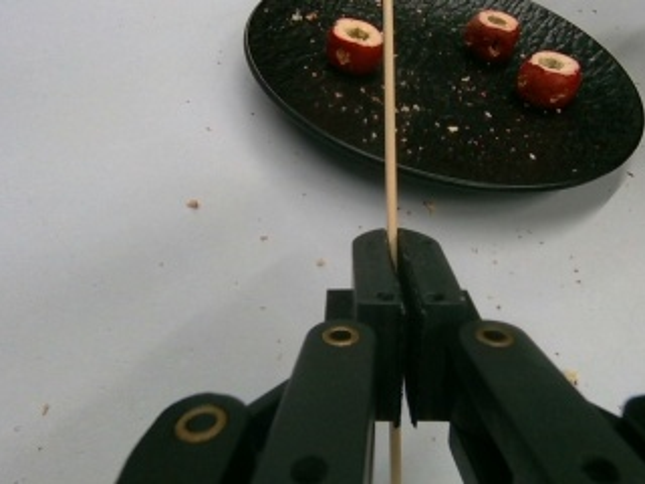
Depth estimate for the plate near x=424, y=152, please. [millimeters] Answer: 185 mm
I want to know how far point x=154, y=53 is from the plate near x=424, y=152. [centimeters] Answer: 16 cm
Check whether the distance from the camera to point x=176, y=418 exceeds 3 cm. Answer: Yes
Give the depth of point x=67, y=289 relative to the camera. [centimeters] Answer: 15 cm
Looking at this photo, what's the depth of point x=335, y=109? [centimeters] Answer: 20 cm
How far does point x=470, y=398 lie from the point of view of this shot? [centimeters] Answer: 7 cm
